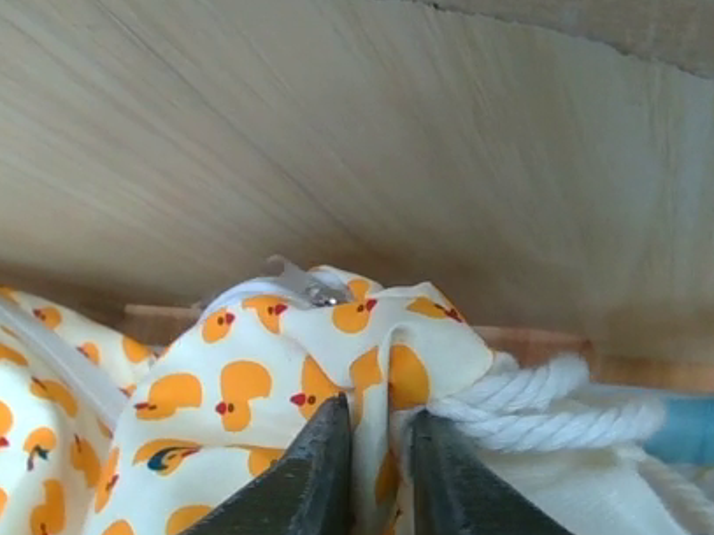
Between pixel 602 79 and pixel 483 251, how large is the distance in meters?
0.09

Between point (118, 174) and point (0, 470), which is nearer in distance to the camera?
point (118, 174)

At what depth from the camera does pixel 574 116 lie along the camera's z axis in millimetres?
113

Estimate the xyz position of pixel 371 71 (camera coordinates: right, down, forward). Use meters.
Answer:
(0.002, -0.027, 0.109)

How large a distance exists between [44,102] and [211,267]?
4.46 inches

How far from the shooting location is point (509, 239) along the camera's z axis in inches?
6.89

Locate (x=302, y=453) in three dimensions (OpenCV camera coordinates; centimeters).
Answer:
(-0.8, 2.7, 10.9)

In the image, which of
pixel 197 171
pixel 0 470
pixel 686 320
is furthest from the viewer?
pixel 686 320

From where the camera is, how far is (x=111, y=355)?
25.3 cm

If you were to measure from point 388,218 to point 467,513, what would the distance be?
0.307 feet

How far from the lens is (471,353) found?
13.0cm

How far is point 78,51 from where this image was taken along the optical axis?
11.6 centimetres

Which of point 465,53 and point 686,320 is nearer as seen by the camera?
point 465,53

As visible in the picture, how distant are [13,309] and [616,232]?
0.20 meters

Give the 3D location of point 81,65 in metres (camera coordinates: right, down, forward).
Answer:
(-0.042, -0.031, 0.121)

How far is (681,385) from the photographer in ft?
0.97

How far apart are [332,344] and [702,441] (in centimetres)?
11.4

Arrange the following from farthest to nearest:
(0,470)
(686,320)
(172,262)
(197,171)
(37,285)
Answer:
1. (37,285)
2. (172,262)
3. (686,320)
4. (0,470)
5. (197,171)

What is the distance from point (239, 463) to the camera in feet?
0.47

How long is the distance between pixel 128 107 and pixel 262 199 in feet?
0.14

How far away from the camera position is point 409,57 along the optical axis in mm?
104

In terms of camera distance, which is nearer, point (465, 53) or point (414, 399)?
point (465, 53)

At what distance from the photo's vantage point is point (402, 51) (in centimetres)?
10.3
